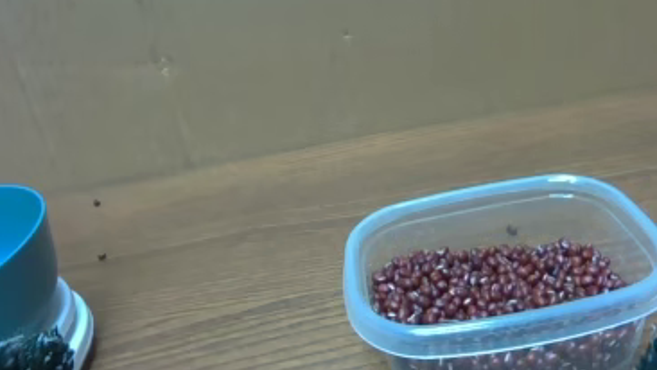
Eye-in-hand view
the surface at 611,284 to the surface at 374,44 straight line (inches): 14.2
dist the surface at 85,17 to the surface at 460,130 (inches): 15.4
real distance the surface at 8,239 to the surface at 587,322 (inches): 14.7
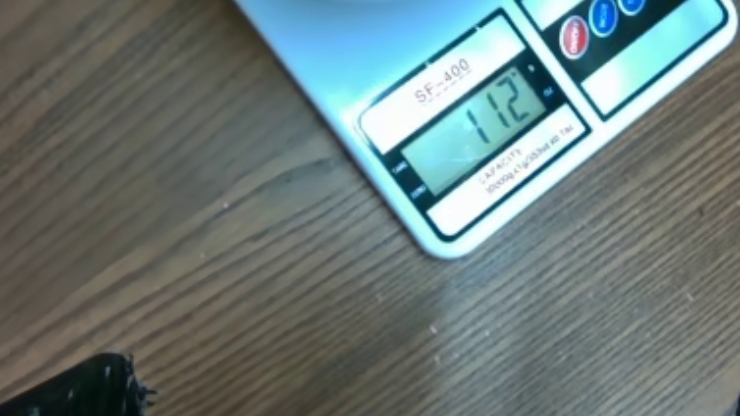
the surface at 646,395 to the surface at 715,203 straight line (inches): 3.1
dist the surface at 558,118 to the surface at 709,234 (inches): 3.0
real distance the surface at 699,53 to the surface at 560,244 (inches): 3.5
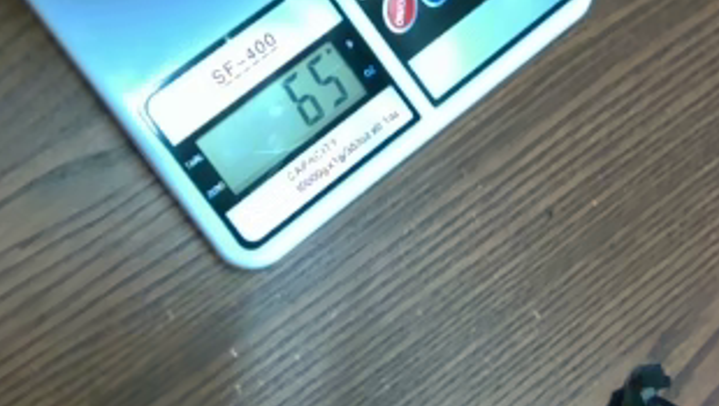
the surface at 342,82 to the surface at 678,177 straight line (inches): 4.9
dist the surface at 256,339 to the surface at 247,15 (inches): 3.9
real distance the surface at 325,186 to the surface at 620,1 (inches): 5.1
